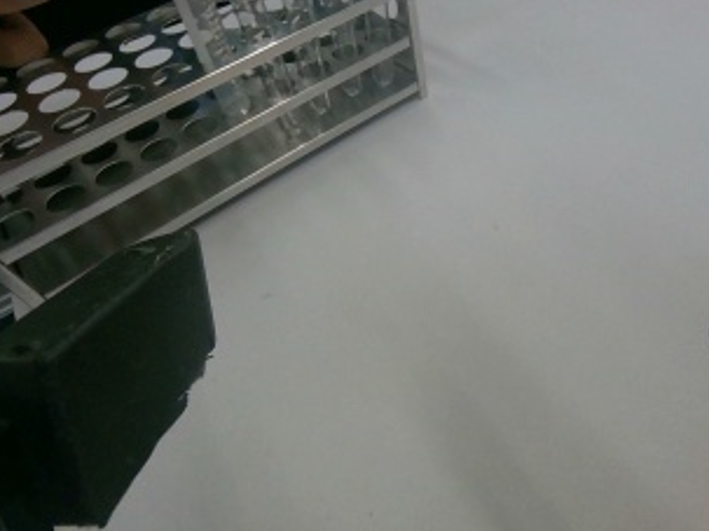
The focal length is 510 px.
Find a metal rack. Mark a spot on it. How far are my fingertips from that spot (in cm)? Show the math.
Where the fingertips would meet: at (465, 279), depth ~ 11.2 cm
Metal rack: at (54, 200), depth ~ 23.3 cm
Forward = object depth - fingertip depth = 23.3 - 11.2 = 12.1 cm
Right of the fingertips ~ -18.0 cm
Down from the fingertips ~ -3.0 cm
Distance = sqrt(forward**2 + right**2 + down**2) = sqrt(12.1**2 + (-18.0)**2 + (-3.0)**2) = 21.9 cm
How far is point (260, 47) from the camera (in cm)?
24.3
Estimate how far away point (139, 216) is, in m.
0.256
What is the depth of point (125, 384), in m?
0.065
